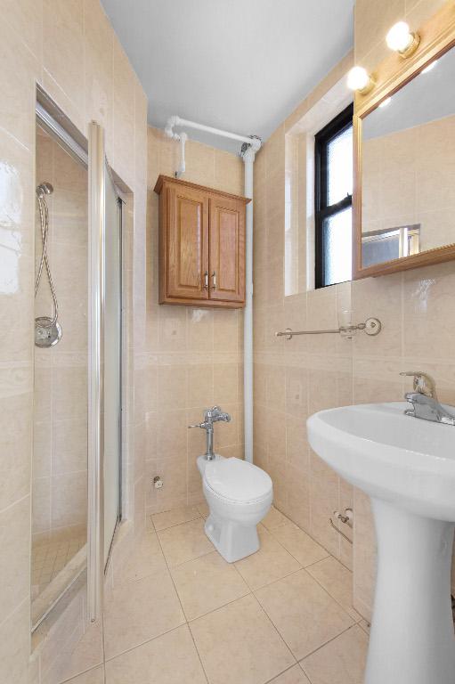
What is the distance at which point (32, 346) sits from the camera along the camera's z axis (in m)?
0.83

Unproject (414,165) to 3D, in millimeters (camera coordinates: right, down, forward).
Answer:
(617, -583, 935)

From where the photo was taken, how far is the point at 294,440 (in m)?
1.69

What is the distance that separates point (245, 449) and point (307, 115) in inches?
84.3

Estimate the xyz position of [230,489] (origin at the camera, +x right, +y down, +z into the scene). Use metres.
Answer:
(0.01, 0.71, 1.36)

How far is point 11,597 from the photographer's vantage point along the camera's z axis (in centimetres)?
73

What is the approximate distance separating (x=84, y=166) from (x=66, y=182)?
0.18 meters

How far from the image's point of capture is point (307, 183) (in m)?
1.75

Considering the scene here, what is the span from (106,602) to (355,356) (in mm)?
1438

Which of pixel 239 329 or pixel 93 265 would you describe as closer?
pixel 93 265

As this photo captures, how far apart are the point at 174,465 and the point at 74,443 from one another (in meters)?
0.73

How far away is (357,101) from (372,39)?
0.72 feet

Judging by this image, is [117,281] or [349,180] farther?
[349,180]

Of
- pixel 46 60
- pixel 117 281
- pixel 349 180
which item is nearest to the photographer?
pixel 46 60

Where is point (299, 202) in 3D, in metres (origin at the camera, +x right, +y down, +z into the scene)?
(0.45, -0.88, 1.79)

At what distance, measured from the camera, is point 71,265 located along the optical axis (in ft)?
4.08

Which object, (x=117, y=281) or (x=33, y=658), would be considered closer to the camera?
(x=33, y=658)

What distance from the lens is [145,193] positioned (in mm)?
1615

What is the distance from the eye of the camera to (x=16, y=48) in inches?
30.6

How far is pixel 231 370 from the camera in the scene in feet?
6.73

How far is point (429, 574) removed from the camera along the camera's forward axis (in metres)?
0.71

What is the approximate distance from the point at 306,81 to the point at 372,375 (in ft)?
5.20

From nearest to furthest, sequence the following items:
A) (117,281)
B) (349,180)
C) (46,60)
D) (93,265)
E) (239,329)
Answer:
1. (93,265)
2. (46,60)
3. (117,281)
4. (349,180)
5. (239,329)
